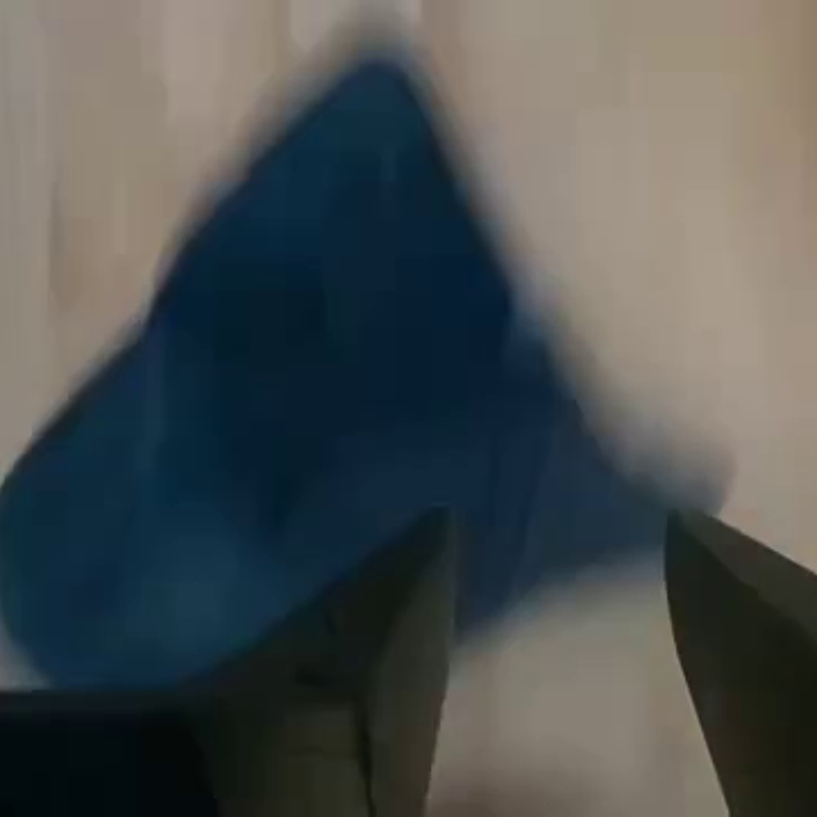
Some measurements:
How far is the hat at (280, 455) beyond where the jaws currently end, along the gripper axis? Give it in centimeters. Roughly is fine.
12
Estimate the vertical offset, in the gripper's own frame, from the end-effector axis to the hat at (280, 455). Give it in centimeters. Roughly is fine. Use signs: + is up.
-4
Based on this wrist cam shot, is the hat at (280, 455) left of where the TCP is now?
Yes.
